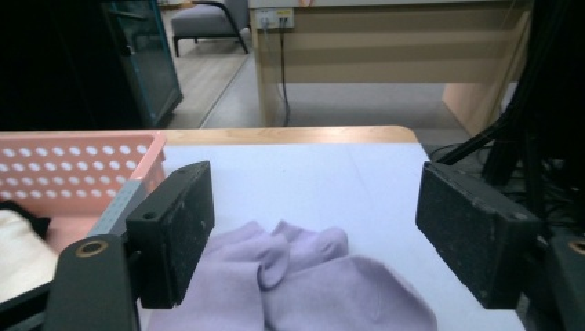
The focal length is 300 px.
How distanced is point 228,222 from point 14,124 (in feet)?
5.30

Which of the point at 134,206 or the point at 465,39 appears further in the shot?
the point at 465,39

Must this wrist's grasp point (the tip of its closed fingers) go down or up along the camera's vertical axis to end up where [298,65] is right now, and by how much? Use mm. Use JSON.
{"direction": "up", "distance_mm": 477}

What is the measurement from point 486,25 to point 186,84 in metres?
2.08

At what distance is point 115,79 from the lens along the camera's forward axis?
1.36 metres

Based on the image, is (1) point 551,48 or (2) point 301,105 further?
(2) point 301,105

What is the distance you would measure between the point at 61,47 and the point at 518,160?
186.9cm

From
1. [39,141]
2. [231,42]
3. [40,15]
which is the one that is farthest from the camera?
[231,42]

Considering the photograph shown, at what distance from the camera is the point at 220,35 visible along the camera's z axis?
308.9cm

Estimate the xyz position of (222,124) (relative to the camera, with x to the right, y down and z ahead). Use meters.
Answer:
(-0.431, -0.252, 1.877)

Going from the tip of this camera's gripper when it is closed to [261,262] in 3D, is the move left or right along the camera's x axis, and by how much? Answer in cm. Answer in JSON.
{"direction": "left", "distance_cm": 3.0}

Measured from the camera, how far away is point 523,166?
3.778 ft

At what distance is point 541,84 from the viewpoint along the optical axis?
3.400ft

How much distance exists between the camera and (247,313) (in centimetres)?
19.4

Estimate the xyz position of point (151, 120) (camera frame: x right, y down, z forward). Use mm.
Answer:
(-781, -247, 1659)

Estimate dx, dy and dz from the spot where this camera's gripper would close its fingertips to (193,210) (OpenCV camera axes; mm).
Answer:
(-36, 6, -29)

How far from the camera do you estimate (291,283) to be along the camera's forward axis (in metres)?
0.21

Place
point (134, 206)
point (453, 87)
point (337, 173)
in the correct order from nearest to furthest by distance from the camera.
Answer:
point (134, 206) < point (337, 173) < point (453, 87)

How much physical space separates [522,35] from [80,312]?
1674 millimetres

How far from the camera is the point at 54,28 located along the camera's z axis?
3.622 ft

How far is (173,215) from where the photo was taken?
70 mm

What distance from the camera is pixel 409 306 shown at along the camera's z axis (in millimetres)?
184

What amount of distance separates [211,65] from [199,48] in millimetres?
703

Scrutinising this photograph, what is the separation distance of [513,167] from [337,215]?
4.306 feet

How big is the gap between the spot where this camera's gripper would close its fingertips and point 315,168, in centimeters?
22.5

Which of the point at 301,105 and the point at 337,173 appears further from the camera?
the point at 301,105

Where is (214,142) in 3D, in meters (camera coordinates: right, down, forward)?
(-0.110, -0.032, 0.429)
